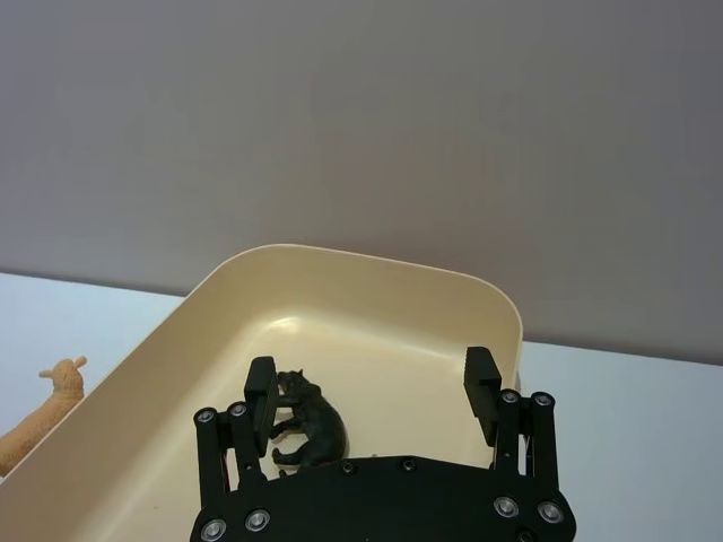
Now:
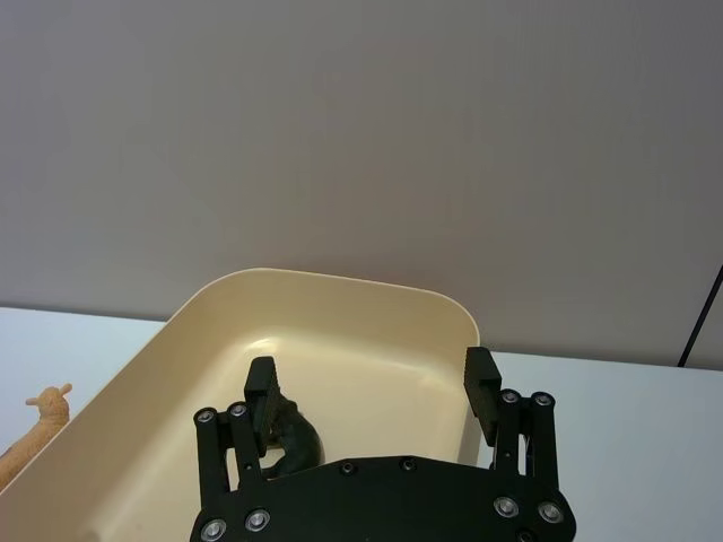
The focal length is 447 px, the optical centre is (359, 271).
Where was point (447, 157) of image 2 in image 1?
[496, 128]
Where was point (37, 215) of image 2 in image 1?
[52, 182]
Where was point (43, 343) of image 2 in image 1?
[57, 316]
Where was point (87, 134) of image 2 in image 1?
[104, 96]
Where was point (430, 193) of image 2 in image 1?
[473, 168]
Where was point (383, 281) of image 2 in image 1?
[413, 262]
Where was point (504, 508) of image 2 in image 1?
on the gripper
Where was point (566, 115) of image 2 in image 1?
[637, 82]
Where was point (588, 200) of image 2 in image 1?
[649, 179]
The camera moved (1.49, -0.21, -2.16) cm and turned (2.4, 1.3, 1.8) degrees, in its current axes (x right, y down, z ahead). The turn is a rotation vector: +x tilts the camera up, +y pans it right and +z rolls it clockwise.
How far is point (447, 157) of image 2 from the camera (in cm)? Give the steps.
Match in image 1: (496, 128)
Lens distortion: small
Corrected for the turn = (496, 128) rotated by (-2.4, -1.3, -1.8) degrees = (479, 145)
Shift in x = 479 − 447 = 32 px
Pixels from centre = 479 − 359 = 120 px
Depth = (focal length × move right − pixels from centre × move ahead) ÷ shift = (447 × 1.49 − 120 × (-2.16)) ÷ 32 = (666.03 − (-259.2)) ÷ 32 = 925.23 ÷ 32 = 28.9 cm
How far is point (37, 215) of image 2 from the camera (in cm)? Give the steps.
Match in image 1: (52, 182)
Lens distortion: small
Corrected for the turn = (52, 182) rotated by (-2.4, -1.3, -1.8) degrees = (37, 210)
Shift in y = 210 − 215 = -5 px, too small to triangulate
Depth ≈ 42.8 cm
